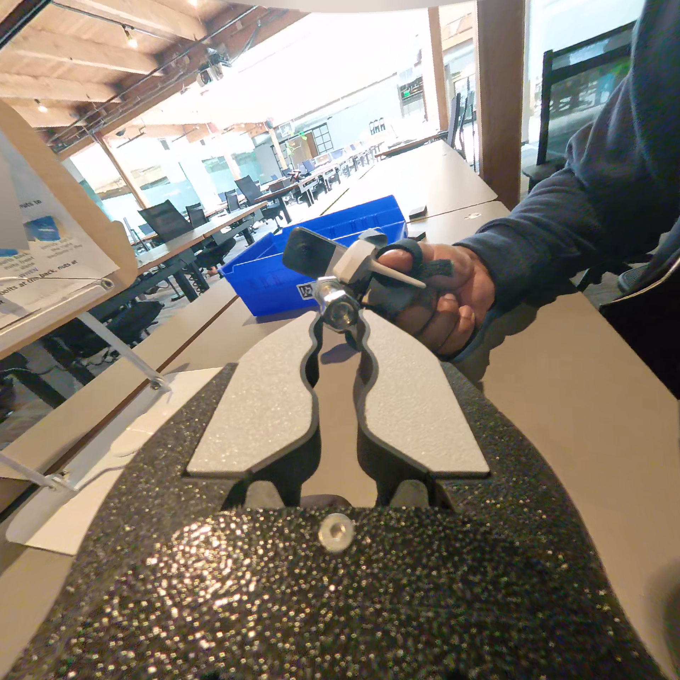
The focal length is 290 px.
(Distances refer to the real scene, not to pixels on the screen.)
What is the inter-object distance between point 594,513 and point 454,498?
0.534 ft

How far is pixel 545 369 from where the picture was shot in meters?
0.240

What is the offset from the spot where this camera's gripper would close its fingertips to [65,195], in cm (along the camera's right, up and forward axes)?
(-31.7, 15.5, 18.7)

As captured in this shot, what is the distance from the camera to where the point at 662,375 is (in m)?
0.225

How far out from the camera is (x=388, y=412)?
0.076 metres

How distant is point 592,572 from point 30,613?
34.5 centimetres

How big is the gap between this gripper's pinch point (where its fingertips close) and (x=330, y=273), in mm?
171

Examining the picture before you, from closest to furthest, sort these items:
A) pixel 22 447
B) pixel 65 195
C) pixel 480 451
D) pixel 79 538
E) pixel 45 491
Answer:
pixel 480 451
pixel 79 538
pixel 45 491
pixel 65 195
pixel 22 447

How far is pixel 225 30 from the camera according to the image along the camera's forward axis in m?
4.660

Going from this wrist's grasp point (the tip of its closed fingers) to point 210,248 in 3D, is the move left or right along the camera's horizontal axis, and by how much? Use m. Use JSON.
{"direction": "left", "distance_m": 1.113}

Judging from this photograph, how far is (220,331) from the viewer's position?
52.4cm

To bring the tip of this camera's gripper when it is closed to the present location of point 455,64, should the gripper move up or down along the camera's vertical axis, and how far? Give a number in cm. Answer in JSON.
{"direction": "up", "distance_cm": 449.9}

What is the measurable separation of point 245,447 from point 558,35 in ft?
15.722

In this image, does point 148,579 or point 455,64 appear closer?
point 148,579

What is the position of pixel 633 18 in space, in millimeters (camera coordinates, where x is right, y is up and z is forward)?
(2352, 2576, 2287)

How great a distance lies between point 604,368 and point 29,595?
475mm

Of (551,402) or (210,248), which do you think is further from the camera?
(210,248)

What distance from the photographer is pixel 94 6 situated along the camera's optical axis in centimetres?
332.1

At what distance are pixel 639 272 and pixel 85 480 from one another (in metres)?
0.716

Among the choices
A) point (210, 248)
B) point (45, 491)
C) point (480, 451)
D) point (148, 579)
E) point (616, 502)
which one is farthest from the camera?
point (210, 248)

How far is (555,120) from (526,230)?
4.753 feet

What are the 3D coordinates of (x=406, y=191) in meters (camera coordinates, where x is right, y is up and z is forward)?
(0.250, 0.556, 1.067)

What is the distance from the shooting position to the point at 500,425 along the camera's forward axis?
0.073m

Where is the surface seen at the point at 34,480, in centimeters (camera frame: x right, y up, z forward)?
(-29.2, -13.4, 27.3)

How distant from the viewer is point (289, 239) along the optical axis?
29.1cm

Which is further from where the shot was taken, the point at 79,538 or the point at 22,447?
the point at 22,447

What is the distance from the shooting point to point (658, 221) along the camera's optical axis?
0.910 ft
